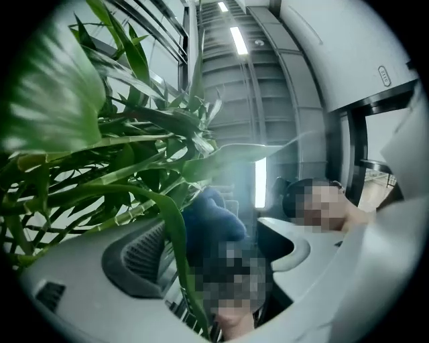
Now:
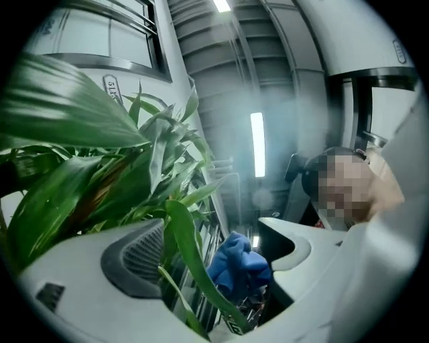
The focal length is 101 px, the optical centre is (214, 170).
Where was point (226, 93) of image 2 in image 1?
[235, 127]
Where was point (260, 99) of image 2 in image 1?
[265, 135]
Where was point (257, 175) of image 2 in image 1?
[256, 205]
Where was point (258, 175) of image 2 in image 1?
[258, 206]
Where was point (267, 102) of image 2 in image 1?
[271, 137]
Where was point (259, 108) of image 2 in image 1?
[263, 143]
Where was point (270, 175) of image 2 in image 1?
[269, 207]
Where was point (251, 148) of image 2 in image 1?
[252, 179]
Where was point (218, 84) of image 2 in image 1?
[230, 118]
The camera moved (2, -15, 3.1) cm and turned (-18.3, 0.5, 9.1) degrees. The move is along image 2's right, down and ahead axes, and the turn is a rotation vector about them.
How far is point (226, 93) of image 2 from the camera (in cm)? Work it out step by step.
Same point in image 1: (235, 127)
Lens distortion: too large to triangulate
Depth ≈ 168.1 cm
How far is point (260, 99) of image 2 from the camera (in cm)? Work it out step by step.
Same point in image 1: (265, 135)
Lens distortion: too large to triangulate
Depth ≈ 154.8 cm
